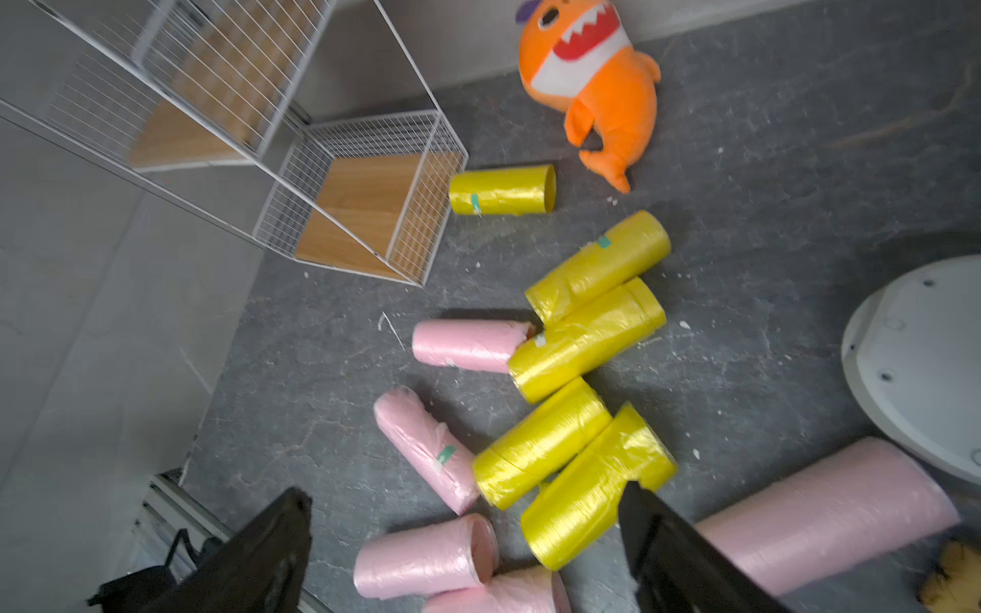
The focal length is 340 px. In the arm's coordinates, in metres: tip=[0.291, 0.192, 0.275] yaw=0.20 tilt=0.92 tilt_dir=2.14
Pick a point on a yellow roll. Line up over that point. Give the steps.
Yellow roll: pixel (539, 445)
Going straight down, the gripper lands at: (588, 471)
Gap right in the picture ≈ -0.040 m
Gap up in the picture ≈ 0.018 m
Picture right, in the arm's axes = (cos(yaw), sin(yaw)) = (cos(0.20), sin(0.20)) = (0.980, 0.199)
Picture up, in the arm's axes = (-sin(yaw), cos(yaw)) = (-0.199, 0.980)
Move = gap right × picture right + gap up × picture up = -0.040 × (0.980, 0.199) + 0.018 × (-0.199, 0.980) = (-0.043, 0.010) m
Target = tip + move = (0.291, 0.192) + (-0.043, 0.010) = (0.248, 0.202) m
Length of the move = √((-0.043)² + 0.010²) = 0.044 m
Already lined up (within 0.02 m)? 0.044 ≥ 0.02, so no
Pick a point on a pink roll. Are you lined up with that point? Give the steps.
Pink roll: pixel (860, 503)
Going straight down, the gripper lands at: (588, 471)
Gap right in the picture ≈ 0.166 m
Gap up in the picture ≈ -0.013 m
Picture right, in the arm's axes = (cos(yaw), sin(yaw)) = (cos(0.20), sin(0.20)) = (0.980, 0.199)
Picture up, in the arm's axes = (-sin(yaw), cos(yaw)) = (-0.199, 0.980)
Move = gap right × picture right + gap up × picture up = 0.166 × (0.980, 0.199) + (-0.013) × (-0.199, 0.980) = (0.165, 0.020) m
Target = tip + move = (0.291, 0.192) + (0.165, 0.020) = (0.456, 0.212) m
Length of the move = √(0.165² + 0.020²) = 0.166 m
Lined up (within 0.02 m)? 0.166 ≥ 0.02, so no
